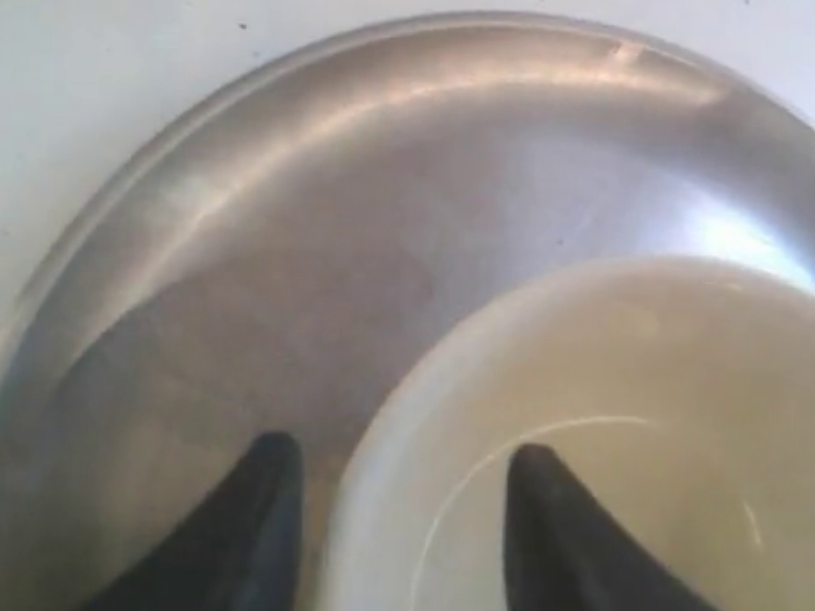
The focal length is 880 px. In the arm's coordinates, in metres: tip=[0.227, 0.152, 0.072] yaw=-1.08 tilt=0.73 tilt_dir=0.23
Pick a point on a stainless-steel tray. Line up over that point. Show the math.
Stainless-steel tray: at (281, 252)
Spot straight below the gripper: (328, 533)
Gap right in the picture ≈ -0.013 m
Gap up in the picture ≈ 0.059 m
Picture right, in the arm's axes = (cos(yaw), sin(yaw)) = (cos(-1.08), sin(-1.08)) = (0.471, -0.882)
Picture up, in the arm's axes = (-sin(yaw), cos(yaw)) = (0.882, 0.471)
Move = gap right * picture right + gap up * picture up = -0.013 * (0.471, -0.882) + 0.059 * (0.882, 0.471) = (0.046, 0.039) m
Goal = tip + move = (0.227, 0.152) + (0.046, 0.039) = (0.273, 0.191) m
Distance to move = sqrt(0.046^2 + 0.039^2) = 0.060 m
Lined up to begin with (within 0.02 m)? 0.060 >= 0.02, so no
